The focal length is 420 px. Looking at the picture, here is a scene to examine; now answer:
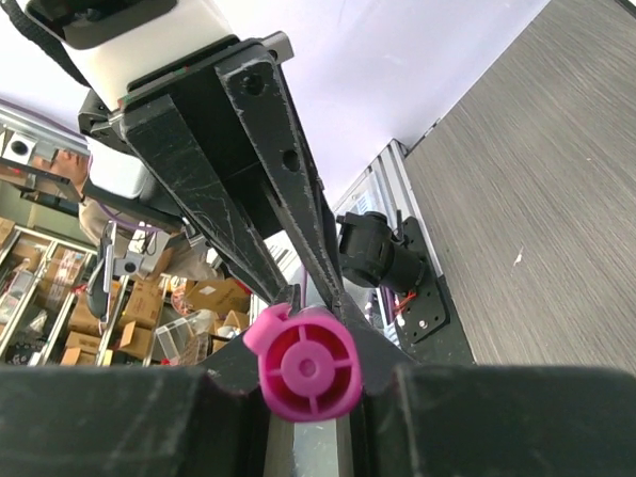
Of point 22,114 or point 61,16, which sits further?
point 22,114

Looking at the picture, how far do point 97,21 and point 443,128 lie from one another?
2.007ft

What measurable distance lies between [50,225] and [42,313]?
1.958 ft

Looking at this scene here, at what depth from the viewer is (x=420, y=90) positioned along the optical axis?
2.409 ft

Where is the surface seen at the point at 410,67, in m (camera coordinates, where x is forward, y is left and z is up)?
(0.704, -0.156, 0.288)

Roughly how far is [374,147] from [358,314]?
741 mm

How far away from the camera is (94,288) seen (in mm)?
739

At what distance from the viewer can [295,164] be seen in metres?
0.175

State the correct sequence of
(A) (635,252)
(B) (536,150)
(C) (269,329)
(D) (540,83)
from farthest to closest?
(D) (540,83)
(B) (536,150)
(A) (635,252)
(C) (269,329)

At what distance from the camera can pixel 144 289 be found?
2.367 meters

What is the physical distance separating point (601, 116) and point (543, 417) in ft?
1.712

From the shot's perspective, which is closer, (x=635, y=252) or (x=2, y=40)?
(x=635, y=252)

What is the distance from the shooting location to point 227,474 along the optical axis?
0.168 ft

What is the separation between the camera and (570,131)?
0.468m

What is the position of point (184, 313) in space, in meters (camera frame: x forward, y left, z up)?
(2.226, 0.713, -0.398)

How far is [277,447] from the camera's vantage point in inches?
2.96

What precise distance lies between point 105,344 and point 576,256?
226.1 cm

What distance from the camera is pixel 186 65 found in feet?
0.542

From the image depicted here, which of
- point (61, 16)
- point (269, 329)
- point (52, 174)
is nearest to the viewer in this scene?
point (269, 329)

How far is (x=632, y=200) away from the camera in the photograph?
38.3 centimetres

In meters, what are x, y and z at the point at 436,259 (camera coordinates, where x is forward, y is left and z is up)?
(0.580, -0.166, -0.030)

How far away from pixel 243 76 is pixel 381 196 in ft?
2.044

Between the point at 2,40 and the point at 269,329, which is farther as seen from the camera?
the point at 2,40
